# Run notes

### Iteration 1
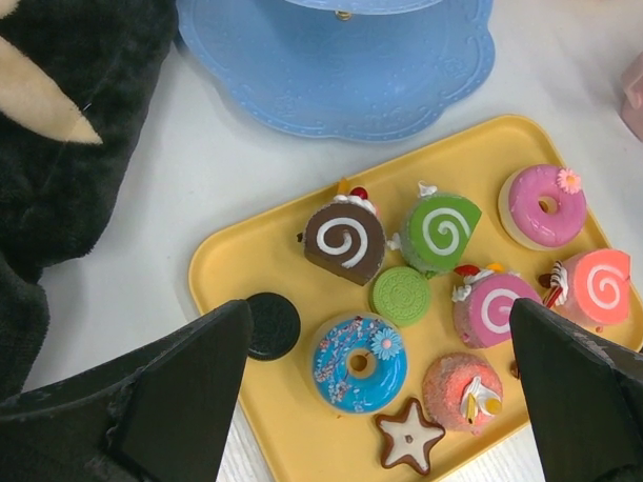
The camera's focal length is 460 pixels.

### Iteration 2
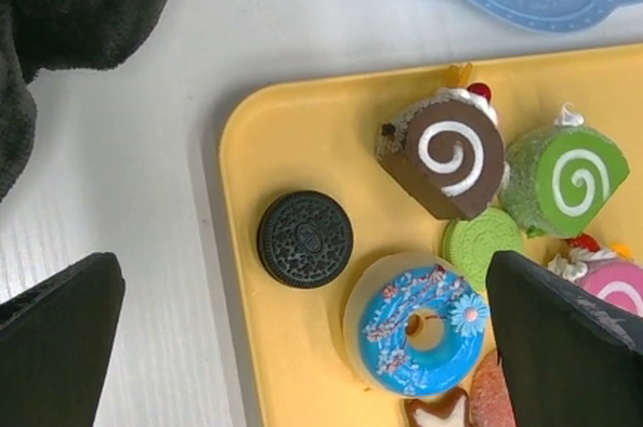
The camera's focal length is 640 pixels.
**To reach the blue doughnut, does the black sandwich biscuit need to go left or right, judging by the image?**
Right

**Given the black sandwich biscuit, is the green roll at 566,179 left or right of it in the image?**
Right

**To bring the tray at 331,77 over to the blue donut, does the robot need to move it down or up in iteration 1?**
Down

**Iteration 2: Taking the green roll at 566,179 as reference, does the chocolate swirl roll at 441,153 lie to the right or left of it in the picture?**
Left

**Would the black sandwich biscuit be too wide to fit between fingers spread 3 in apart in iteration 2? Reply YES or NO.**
NO

